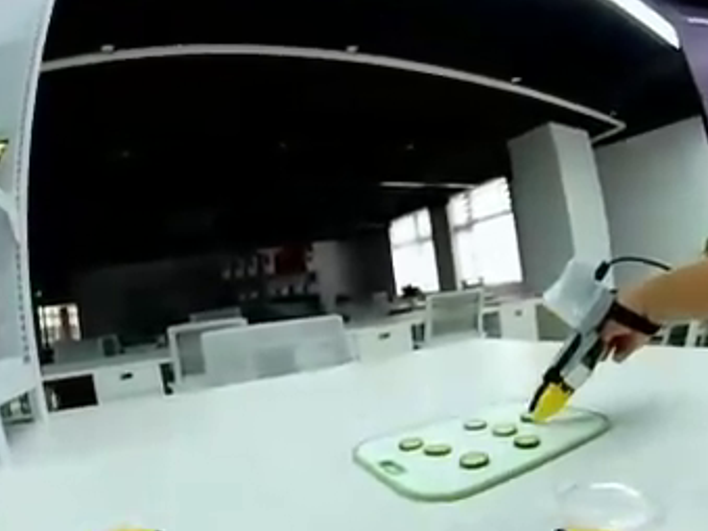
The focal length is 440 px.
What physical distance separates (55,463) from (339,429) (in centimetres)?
45.4

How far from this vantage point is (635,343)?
0.46m

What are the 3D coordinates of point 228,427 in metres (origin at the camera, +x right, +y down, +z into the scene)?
(-0.212, 0.267, 0.684)

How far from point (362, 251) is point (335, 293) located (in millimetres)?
606

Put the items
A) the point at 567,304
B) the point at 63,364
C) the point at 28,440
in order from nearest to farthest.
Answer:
the point at 567,304, the point at 28,440, the point at 63,364

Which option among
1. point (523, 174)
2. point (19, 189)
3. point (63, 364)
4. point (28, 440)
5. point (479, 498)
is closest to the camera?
point (479, 498)

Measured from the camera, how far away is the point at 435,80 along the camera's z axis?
3668 millimetres

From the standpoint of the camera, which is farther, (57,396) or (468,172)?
(468,172)

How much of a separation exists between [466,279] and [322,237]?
2043 millimetres

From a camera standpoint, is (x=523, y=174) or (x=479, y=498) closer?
(x=479, y=498)

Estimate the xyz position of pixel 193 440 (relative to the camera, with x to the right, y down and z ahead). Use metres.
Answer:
(-0.253, 0.267, 0.618)

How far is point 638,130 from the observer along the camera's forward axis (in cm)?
432.7

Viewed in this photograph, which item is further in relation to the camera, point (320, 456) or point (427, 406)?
point (427, 406)

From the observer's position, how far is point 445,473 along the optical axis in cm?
39.3

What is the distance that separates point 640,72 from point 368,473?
4.69 meters

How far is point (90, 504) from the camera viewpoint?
1.215 feet

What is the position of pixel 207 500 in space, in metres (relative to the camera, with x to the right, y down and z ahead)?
(-0.151, 0.236, 0.387)

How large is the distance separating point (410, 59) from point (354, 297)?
106.94 inches

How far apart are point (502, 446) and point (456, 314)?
8.138ft

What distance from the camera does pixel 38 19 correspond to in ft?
2.94

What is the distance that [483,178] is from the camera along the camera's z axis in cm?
541.2

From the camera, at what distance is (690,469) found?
28.0cm

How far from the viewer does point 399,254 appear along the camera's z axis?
5.43 metres
